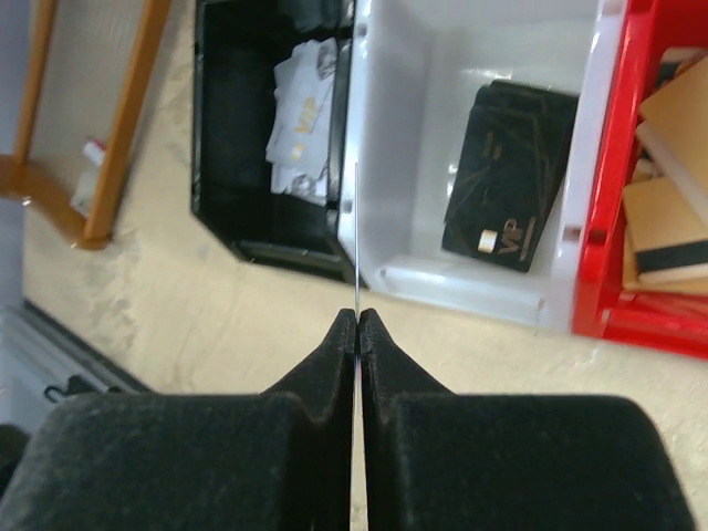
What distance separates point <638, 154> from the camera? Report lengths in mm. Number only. 224
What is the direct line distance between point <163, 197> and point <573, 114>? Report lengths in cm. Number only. 37
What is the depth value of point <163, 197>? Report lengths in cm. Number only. 43
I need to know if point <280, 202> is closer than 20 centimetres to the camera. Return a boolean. false
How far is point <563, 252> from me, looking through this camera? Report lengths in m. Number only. 0.19
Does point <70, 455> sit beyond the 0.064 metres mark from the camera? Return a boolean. false
